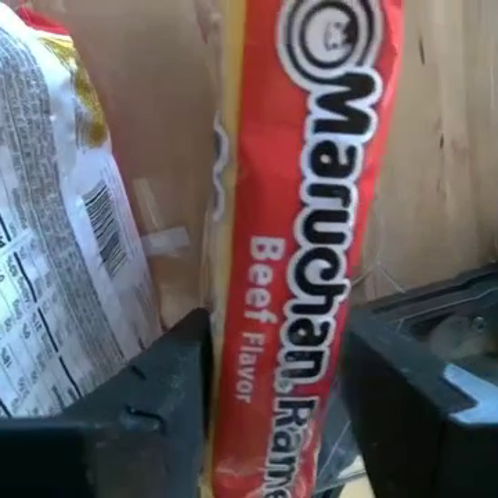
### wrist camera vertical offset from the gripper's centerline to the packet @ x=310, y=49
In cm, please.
6.0 centimetres up.

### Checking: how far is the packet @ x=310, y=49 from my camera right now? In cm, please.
6.0 centimetres.

